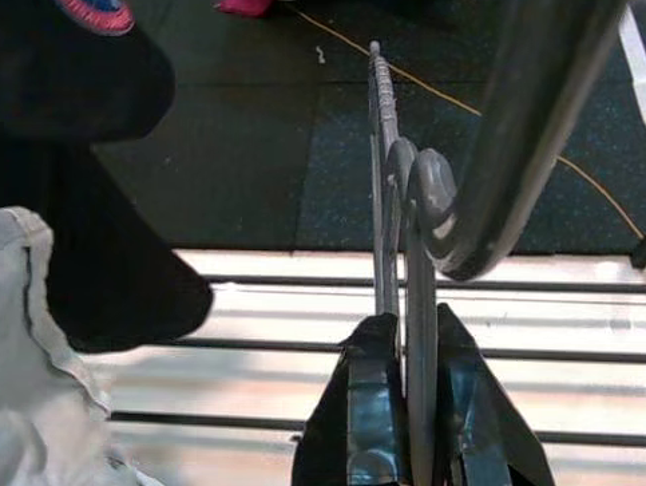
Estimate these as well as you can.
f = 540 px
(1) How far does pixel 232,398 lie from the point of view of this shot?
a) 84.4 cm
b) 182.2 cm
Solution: a
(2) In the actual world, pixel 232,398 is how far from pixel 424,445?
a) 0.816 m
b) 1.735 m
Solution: a
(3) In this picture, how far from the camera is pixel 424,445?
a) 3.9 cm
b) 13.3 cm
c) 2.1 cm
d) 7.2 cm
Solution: d
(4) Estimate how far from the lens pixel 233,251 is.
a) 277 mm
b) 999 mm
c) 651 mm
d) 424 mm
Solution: b
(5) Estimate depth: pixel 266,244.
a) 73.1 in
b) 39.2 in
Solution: b
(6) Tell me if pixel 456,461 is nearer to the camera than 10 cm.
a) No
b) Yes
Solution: b
